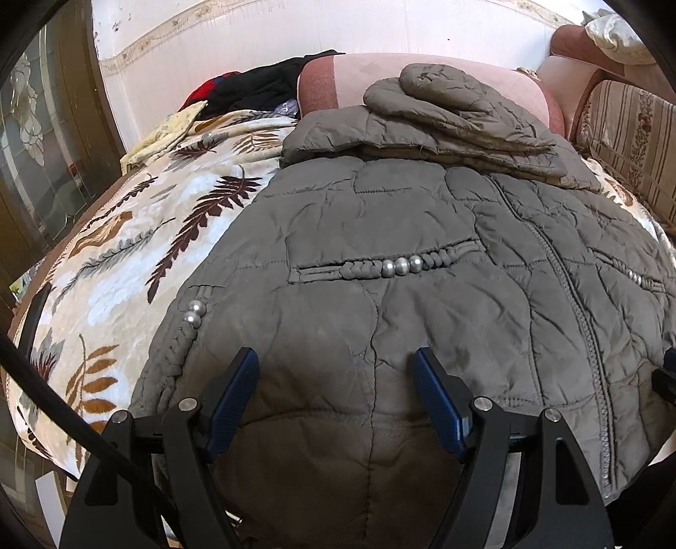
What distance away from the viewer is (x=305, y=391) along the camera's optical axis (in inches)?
4.29

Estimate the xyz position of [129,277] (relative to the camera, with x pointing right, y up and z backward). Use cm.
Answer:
(-22.5, 0.6, -21.6)

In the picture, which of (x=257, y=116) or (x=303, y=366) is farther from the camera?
(x=257, y=116)

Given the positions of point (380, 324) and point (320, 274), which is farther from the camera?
point (320, 274)

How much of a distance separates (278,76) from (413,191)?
2.254 feet

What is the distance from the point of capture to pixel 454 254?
160 mm

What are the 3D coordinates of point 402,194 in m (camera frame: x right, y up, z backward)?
(0.058, 0.079, -0.216)

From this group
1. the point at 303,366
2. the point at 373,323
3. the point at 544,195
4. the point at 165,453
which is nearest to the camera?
the point at 165,453

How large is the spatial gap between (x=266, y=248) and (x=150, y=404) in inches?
4.98

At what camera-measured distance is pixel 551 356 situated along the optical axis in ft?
0.320

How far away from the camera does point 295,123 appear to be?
54.4cm

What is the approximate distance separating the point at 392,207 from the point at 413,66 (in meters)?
0.302

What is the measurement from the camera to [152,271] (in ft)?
0.708

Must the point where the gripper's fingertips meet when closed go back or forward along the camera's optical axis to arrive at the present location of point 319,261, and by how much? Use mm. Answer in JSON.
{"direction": "forward", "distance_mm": 35}

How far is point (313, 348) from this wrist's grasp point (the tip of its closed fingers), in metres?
0.013

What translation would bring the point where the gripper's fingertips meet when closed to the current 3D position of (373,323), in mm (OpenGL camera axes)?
(20, 13, -7)

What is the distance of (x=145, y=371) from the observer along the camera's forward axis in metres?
0.112

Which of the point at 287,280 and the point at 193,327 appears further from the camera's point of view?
the point at 287,280

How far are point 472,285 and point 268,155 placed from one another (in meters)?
0.375

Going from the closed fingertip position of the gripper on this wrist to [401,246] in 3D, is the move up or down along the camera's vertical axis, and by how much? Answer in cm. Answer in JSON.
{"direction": "up", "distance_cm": 6.0}

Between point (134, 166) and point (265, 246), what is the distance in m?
0.744

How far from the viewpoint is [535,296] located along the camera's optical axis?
0.124 m

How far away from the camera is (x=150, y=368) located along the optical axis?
0.113 meters

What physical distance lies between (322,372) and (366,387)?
0.022 metres

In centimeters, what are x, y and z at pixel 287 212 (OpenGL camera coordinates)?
(-4.0, 5.7, -20.4)

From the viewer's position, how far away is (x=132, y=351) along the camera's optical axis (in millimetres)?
151

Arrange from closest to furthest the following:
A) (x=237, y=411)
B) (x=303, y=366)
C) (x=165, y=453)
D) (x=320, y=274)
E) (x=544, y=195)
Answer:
(x=165, y=453) < (x=237, y=411) < (x=303, y=366) < (x=320, y=274) < (x=544, y=195)
